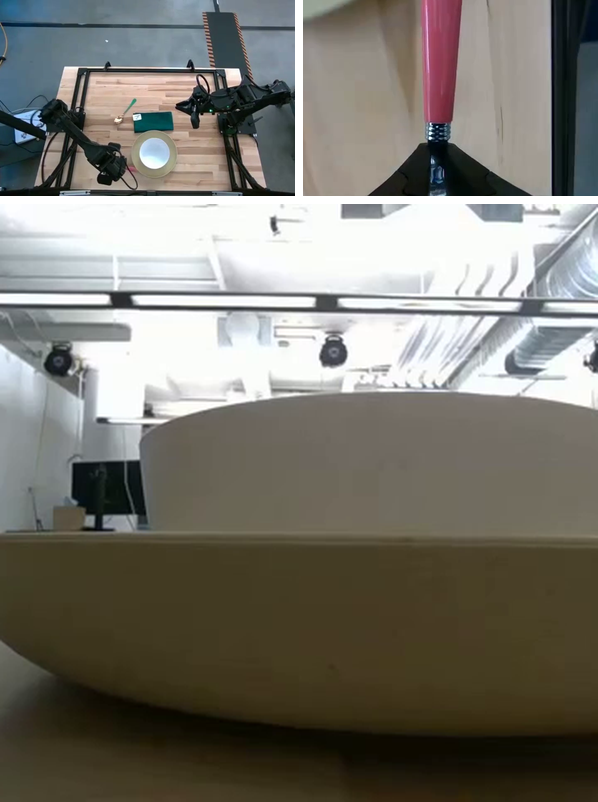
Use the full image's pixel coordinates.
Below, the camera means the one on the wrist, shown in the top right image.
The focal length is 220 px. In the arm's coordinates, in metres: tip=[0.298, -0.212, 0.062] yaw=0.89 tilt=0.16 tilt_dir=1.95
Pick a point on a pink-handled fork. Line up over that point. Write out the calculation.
Pink-handled fork: pixel (441, 61)
Spot straight below the gripper: (425, 121)
Offset right in the picture ~ -0.003 m
Offset up in the picture ~ 0.045 m
Picture right, in the arm's axes = (cos(yaw), sin(yaw)) = (cos(0.89), sin(0.89)) = (0.629, 0.777)
Picture up, in the arm's axes = (-sin(yaw), cos(yaw)) = (-0.777, 0.629)
Move = offset right * picture right + offset up * picture up = -0.003 * (0.629, 0.777) + 0.045 * (-0.777, 0.629) = (-0.037, 0.026) m
New position = tip + move = (0.298, -0.212) + (-0.037, 0.026) = (0.261, -0.186) m
Distance to move = sqrt((-0.037)**2 + 0.026**2) = 0.045 m
Lined up already (within 0.02 m)? 0.045 >= 0.02, so no
